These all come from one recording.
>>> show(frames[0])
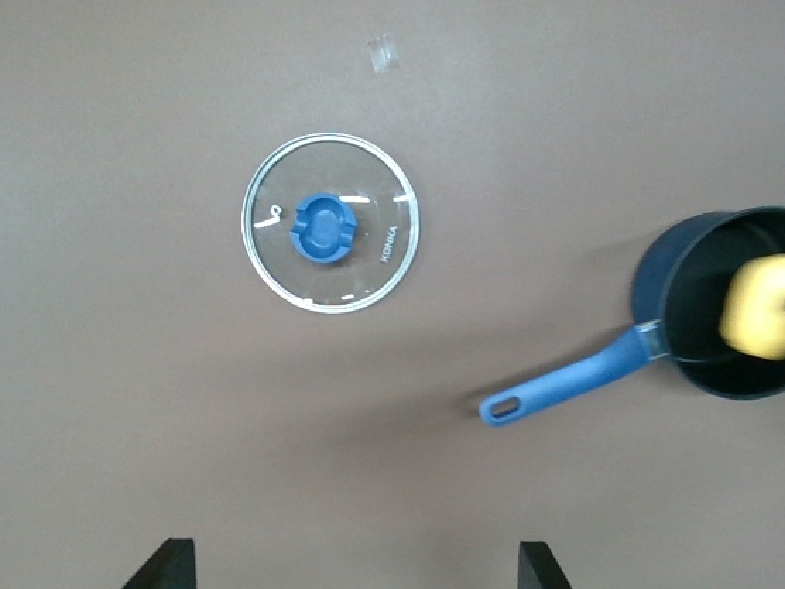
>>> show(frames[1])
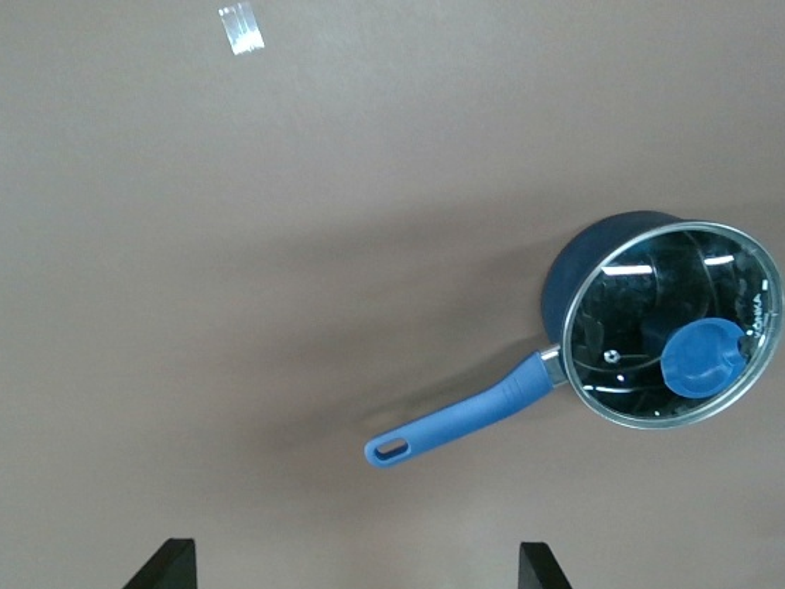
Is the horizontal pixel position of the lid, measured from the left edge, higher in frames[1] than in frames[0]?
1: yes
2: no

1: yes

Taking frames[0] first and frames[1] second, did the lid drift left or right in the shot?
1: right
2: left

1: right

